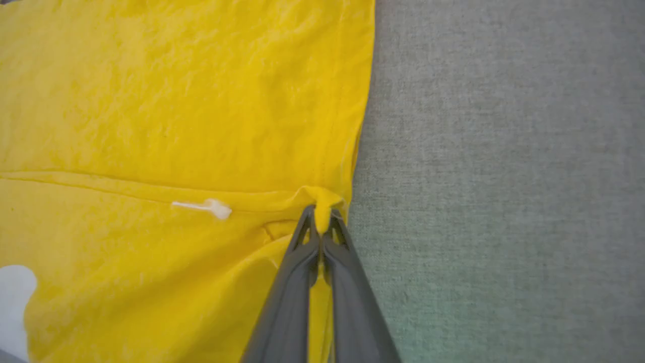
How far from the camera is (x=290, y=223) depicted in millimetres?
109

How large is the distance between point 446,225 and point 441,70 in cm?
7.1

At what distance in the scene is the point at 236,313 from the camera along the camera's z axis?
0.330 ft

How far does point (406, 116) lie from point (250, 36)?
9.0 cm

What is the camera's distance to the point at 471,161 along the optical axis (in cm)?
10.4

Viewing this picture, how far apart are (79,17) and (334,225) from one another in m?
0.216

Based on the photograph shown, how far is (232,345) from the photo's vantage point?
10.3 centimetres

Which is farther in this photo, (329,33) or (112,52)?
(112,52)

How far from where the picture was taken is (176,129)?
12.5cm

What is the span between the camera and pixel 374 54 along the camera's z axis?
12.0 cm

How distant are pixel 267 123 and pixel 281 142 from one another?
0.038 feet

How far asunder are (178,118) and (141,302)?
0.293 feet

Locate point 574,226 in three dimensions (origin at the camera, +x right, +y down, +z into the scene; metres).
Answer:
(0.101, 0.018, 0.094)

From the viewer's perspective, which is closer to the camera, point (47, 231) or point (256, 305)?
point (256, 305)

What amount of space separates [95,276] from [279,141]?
110mm

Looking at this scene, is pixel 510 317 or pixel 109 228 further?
pixel 109 228

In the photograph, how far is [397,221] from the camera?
0.104 m

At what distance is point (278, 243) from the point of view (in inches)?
4.11

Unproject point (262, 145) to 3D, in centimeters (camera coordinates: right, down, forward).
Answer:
(-2.7, -1.6, 11.5)

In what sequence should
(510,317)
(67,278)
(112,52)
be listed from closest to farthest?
(510,317), (67,278), (112,52)

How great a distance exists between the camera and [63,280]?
0.387ft

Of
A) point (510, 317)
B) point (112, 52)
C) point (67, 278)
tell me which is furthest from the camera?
point (112, 52)

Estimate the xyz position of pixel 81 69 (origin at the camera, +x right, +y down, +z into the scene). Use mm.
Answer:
(-146, -68, 145)
